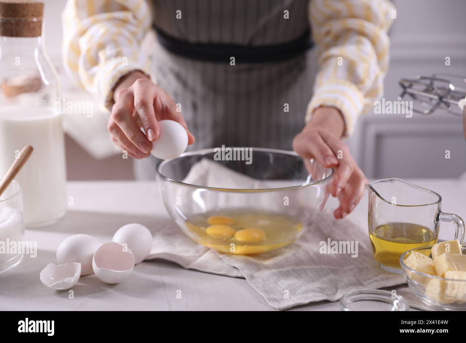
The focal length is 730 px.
- What depth would a depth sensor at the camera report for the glass pitcher of oil seen at <404, 220>? No need to be exact.
- Approximately 34 inches.
- Is the gap between the camera and point <163, 234> smaller than 79 inches? Write 1 for yes and 0 for no.
- 1
- Which is closer to the camera if you compare the small glass bowl seen at <372, 301> and the glass mixing bowl seen at <243, 196>?
- The small glass bowl is nearer.
- Compared with point <54, 160>, is point <162, 68> closer to the camera? Write 1 for yes and 0 for no.
- 0
- Camera distance of the linen napkin seen at <290, 261>? No need to be exact.
- 36 inches, roughly.
- Distance between the glass mixing bowl seen at <243, 196> and the small glass bowl seen at <372, 301> please
No need to be exact.
- About 9 inches, straight-line.
- How far does the camera sit from point <300, 214>? No need to be exact.
- Approximately 38 inches.
